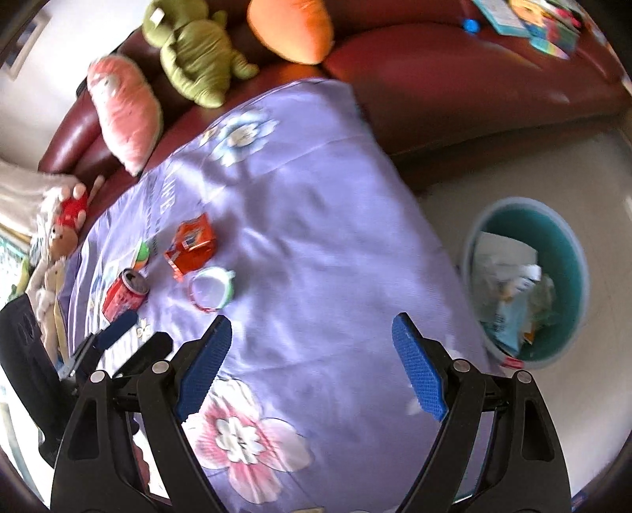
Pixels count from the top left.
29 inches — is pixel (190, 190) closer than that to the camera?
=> yes
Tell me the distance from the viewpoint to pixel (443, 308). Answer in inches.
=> Close to 7.5 inches.
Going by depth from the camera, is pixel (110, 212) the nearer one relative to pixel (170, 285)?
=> no
